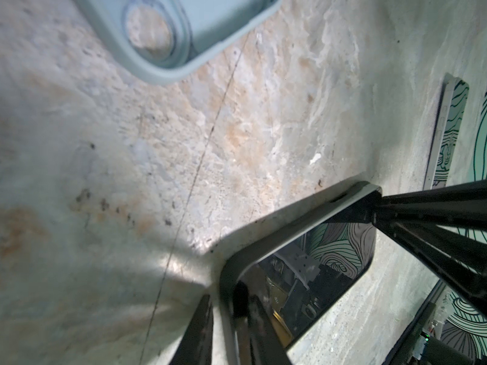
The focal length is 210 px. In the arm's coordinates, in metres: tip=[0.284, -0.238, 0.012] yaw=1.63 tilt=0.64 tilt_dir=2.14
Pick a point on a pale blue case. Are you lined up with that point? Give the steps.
Pale blue case: pixel (209, 31)
Going straight down, the gripper lands at: (227, 306)
Offset right in the image ≈ -0.006 m
Offset up in the image ≈ 0.106 m
Image right, in the arm's axes = (cos(yaw), sin(yaw)) = (cos(1.63), sin(1.63)) = (-0.059, 0.998)
Image up, in the arm's axes = (-sin(yaw), cos(yaw)) = (-0.998, -0.059)
Move = offset right × image right + offset up × image up = -0.006 × (-0.059, 0.998) + 0.106 × (-0.998, -0.059) = (-0.105, -0.012) m
Goal = tip + move = (0.284, -0.238) + (-0.105, -0.012) = (0.179, -0.250) m
Length of the move = √((-0.105)² + (-0.012)²) = 0.106 m
Lined up (within 0.02 m)? 0.106 ≥ 0.02, so no
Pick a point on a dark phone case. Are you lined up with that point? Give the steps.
Dark phone case: pixel (226, 278)
Going straight down, the gripper lands at: (227, 306)
Offset right in the image ≈ 0.002 m
Offset up in the image ≈ 0.012 m
Image right, in the arm's axes = (cos(yaw), sin(yaw)) = (cos(1.63), sin(1.63)) = (-0.059, 0.998)
Image up, in the arm's axes = (-sin(yaw), cos(yaw)) = (-0.998, -0.059)
Move = offset right × image right + offset up × image up = 0.002 × (-0.059, 0.998) + 0.012 × (-0.998, -0.059) = (-0.012, 0.001) m
Goal = tip + move = (0.284, -0.238) + (-0.012, 0.001) = (0.272, -0.237) m
Length of the move = √((-0.012)² + 0.001²) = 0.012 m
Lined up (within 0.02 m)? 0.012 < 0.02, so yes
